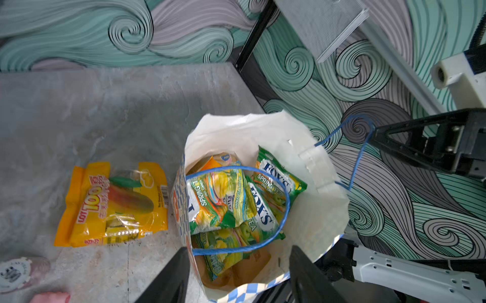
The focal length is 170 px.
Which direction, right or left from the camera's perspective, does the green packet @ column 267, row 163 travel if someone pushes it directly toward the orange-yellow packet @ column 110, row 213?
left
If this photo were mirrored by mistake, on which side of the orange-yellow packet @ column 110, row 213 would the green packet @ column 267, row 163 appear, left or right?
left
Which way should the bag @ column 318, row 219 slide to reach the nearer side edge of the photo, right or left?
right
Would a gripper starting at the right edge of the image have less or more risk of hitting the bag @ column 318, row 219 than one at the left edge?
more
